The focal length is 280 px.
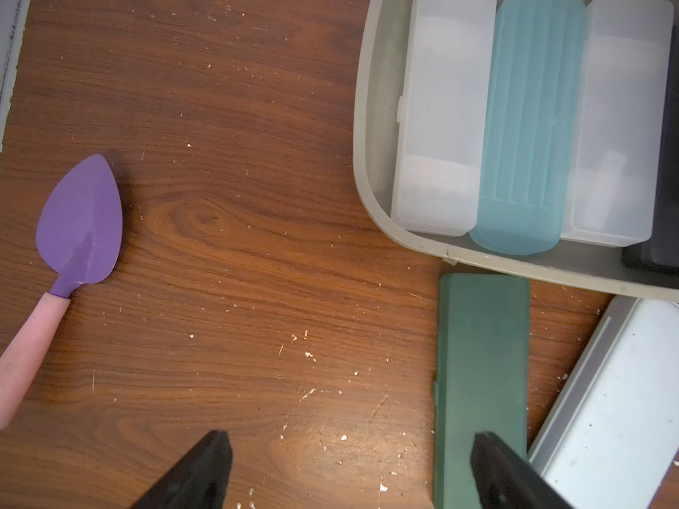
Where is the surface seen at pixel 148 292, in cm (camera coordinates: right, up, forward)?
(-16.9, -3.2, 25.9)

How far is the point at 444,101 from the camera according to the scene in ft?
0.787

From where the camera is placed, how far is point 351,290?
0.842 feet

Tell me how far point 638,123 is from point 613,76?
4.3 cm

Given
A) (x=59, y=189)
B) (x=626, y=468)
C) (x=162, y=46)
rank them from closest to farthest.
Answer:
(x=626, y=468)
(x=59, y=189)
(x=162, y=46)

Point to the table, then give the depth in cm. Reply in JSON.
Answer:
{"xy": [251, 220], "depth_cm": 26.4}

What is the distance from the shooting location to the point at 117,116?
0.275 metres

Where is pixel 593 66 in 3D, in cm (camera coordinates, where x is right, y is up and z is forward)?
(21.8, 15.0, 24.3)

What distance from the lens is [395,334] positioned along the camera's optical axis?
0.253m

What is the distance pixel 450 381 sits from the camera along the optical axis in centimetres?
22.7

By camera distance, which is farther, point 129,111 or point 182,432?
point 129,111

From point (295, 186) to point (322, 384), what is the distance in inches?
6.66

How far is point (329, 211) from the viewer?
26.4 cm

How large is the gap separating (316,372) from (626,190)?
30.2cm

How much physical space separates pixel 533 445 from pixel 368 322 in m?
0.175

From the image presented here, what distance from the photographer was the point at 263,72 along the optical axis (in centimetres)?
27.7

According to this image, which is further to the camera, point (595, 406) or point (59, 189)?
point (59, 189)

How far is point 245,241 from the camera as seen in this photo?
262mm
